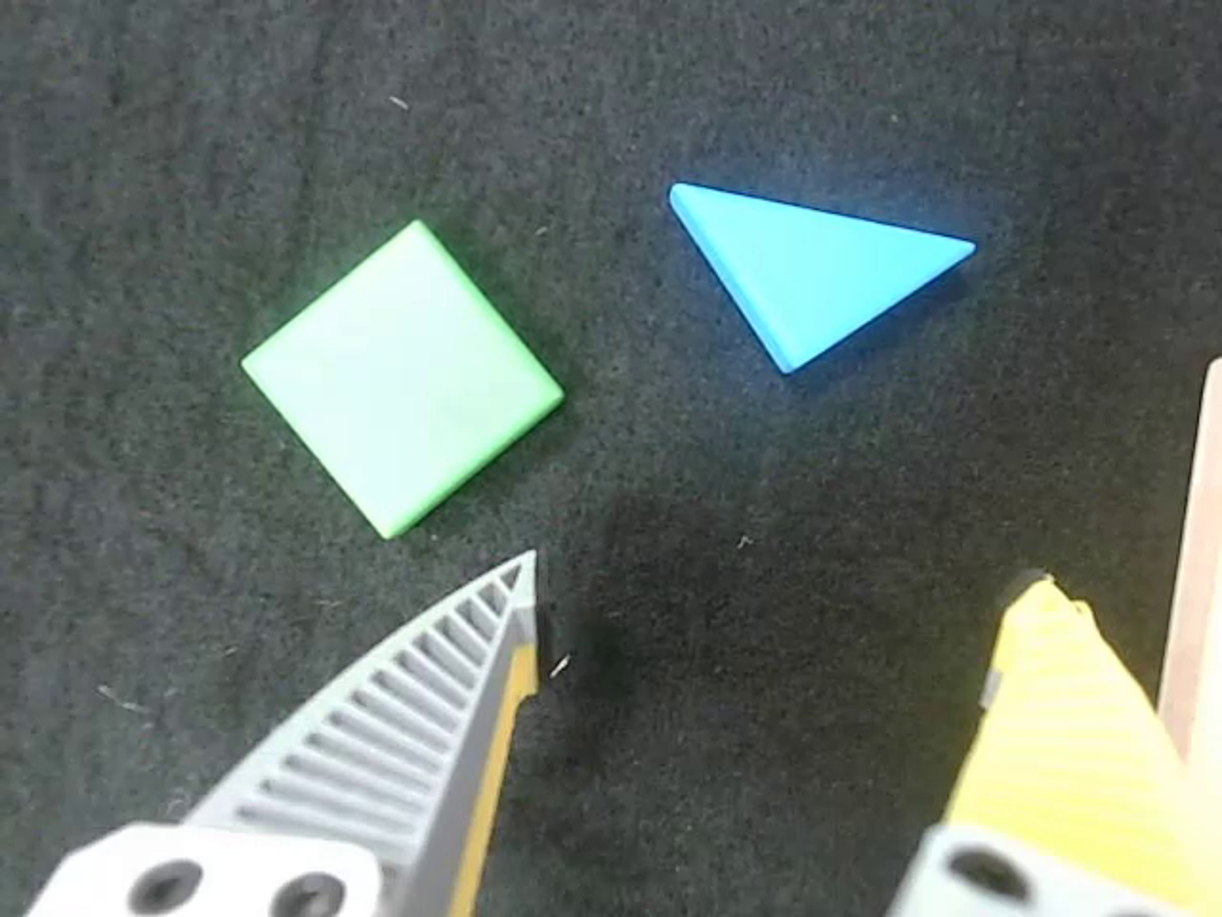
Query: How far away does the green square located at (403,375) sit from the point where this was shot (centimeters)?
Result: 13.1
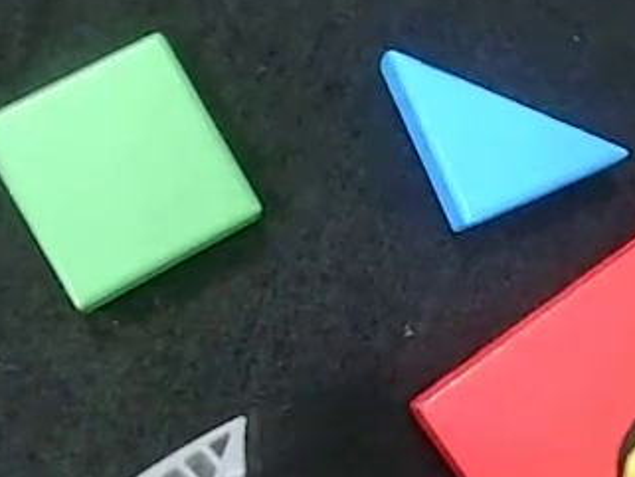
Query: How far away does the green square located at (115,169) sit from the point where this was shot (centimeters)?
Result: 14.8
